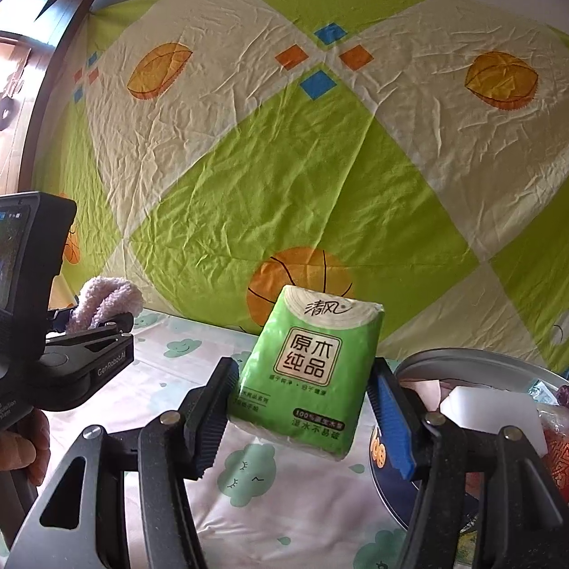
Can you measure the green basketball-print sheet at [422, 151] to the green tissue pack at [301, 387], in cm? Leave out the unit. 32.9
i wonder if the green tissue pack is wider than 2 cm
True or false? true
